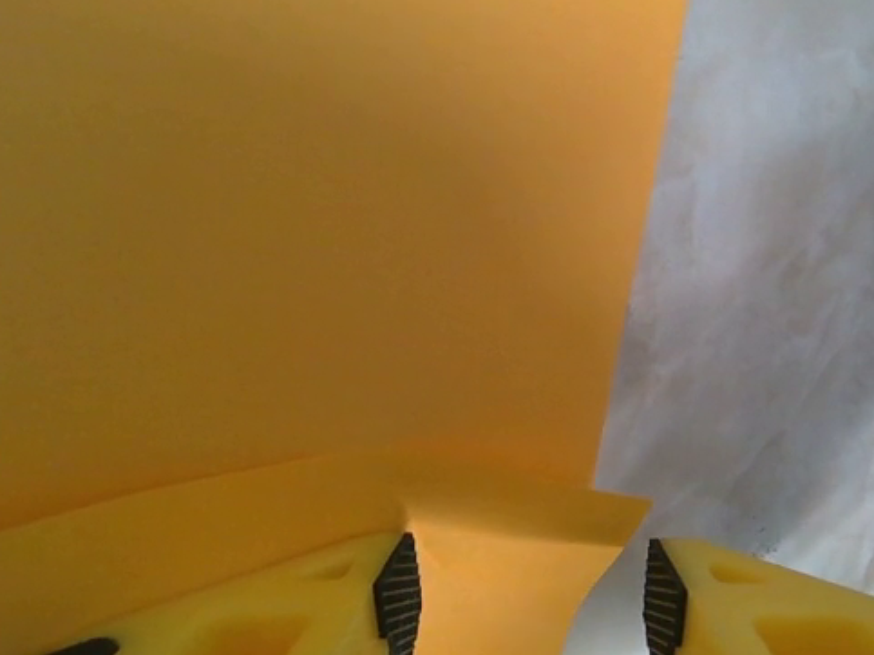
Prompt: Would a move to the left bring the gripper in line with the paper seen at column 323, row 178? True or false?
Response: True.

